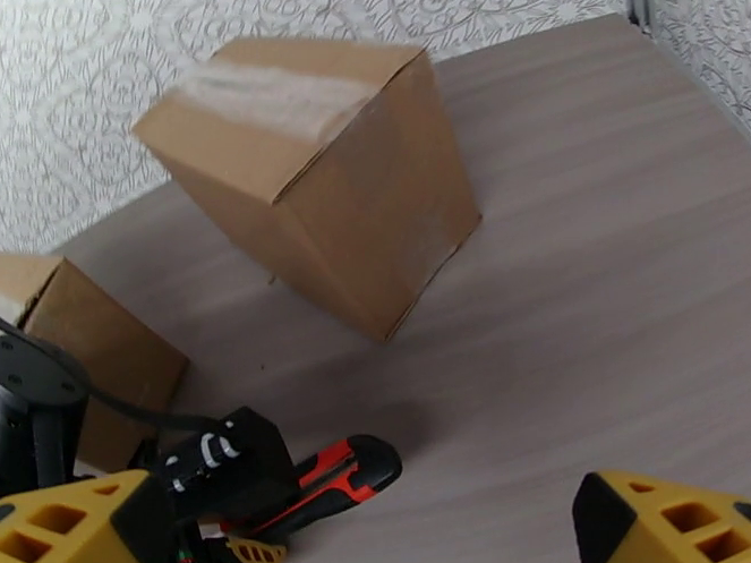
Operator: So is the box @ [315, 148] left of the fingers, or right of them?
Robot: left
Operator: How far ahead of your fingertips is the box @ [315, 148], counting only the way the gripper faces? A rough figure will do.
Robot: 18cm
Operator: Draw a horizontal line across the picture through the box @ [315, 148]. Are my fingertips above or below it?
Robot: below
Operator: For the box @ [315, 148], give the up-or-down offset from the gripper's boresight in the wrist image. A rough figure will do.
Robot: up by 3cm
